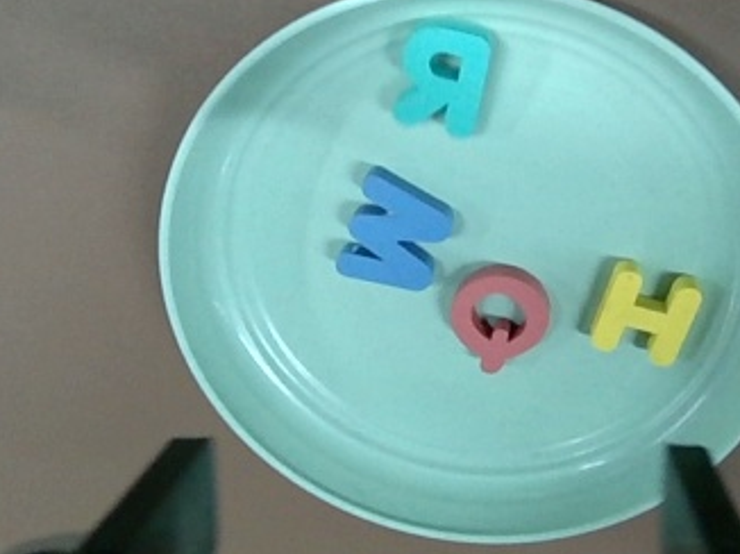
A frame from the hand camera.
Query: Is 30 cm more than the distance from the fingertips to the mint green plate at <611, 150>?
Result: yes
Query: Does the blue letter at <409, 219> appear on the left or right relative to the tool tip?
Result: left
Query: Which direction along the image's vertical axis must the gripper shift to point at the blue letter at <409, 219>?
Result: up
